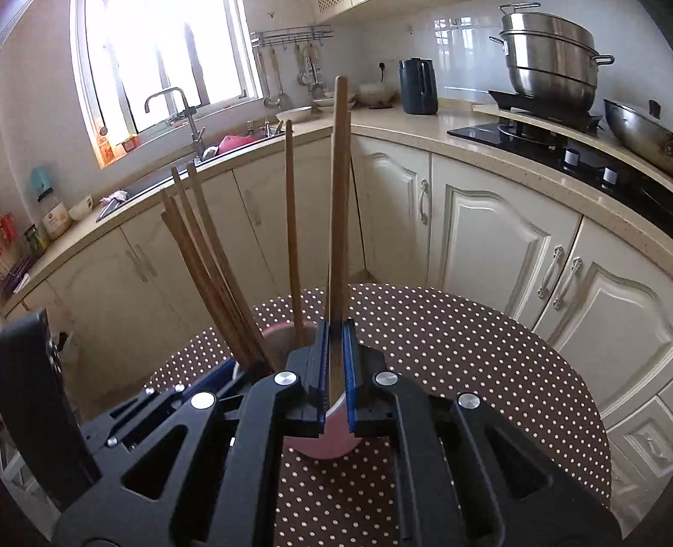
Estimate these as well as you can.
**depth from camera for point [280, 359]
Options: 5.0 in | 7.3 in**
7.3 in

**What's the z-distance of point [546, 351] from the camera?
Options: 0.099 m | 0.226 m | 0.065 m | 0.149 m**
0.226 m

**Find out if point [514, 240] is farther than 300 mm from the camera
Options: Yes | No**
Yes

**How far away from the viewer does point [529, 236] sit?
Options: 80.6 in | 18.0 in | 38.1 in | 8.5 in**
18.0 in

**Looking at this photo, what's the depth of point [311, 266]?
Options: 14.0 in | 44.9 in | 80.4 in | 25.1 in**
44.9 in

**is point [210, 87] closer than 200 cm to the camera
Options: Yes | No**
Yes

